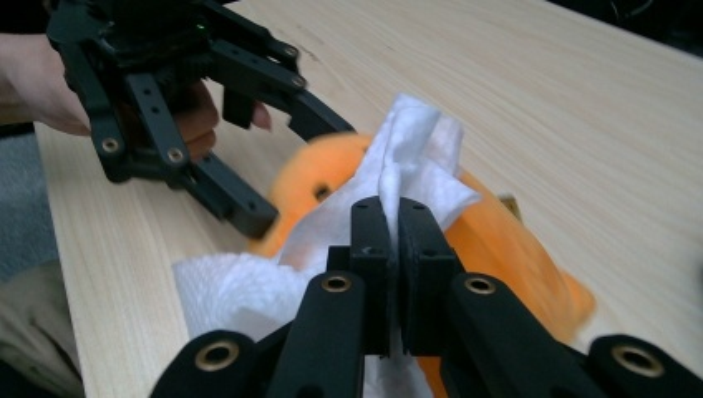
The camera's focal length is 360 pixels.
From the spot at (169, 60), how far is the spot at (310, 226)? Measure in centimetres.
12.0 cm

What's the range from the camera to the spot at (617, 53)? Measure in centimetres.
39.1 cm

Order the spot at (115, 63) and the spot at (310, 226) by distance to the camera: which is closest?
the spot at (310, 226)

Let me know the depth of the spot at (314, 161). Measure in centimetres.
14.7 cm

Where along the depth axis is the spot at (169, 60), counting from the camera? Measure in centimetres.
16.8 cm

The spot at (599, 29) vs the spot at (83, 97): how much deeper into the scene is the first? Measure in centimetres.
28.9 cm

